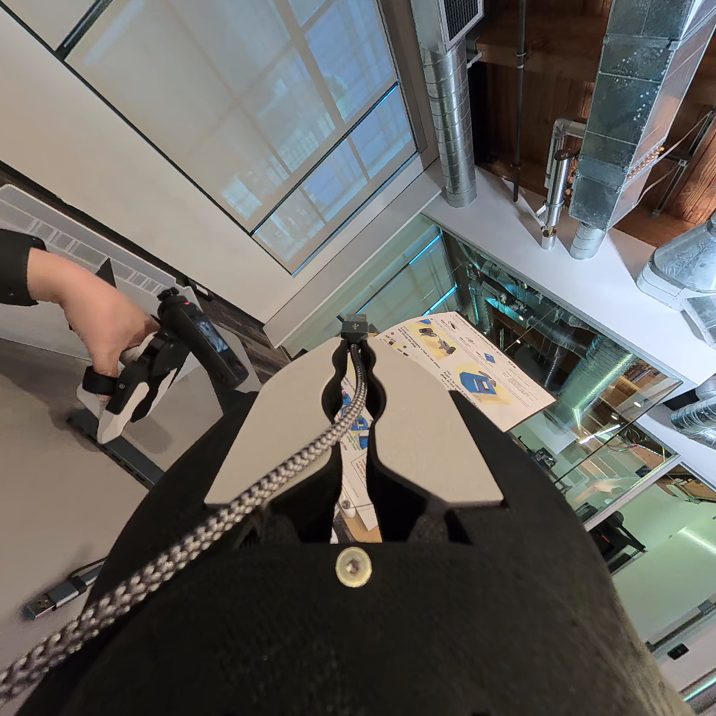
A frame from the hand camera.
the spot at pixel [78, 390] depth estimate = 33 cm.
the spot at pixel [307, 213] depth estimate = 325 cm.
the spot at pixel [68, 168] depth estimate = 203 cm.
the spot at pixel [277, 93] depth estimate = 243 cm.
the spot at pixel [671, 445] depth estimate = 293 cm.
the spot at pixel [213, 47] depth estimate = 208 cm.
